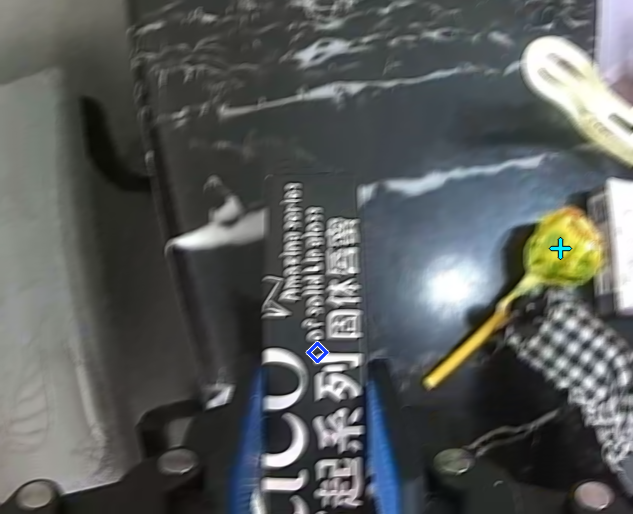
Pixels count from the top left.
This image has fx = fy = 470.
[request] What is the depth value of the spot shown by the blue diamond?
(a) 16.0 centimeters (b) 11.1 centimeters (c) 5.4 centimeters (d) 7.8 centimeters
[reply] b
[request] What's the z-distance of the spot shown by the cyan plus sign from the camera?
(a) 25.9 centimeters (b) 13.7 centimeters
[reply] b
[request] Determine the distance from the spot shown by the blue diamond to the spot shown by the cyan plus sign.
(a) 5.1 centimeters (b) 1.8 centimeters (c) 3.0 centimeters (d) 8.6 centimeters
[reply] d
